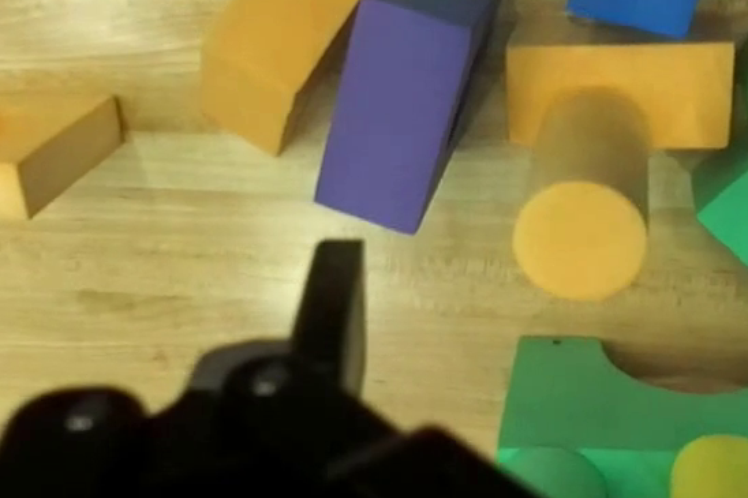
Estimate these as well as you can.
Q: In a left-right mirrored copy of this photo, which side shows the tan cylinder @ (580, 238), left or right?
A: Left
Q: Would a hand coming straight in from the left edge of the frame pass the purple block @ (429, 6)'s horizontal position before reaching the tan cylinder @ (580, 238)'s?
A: Yes
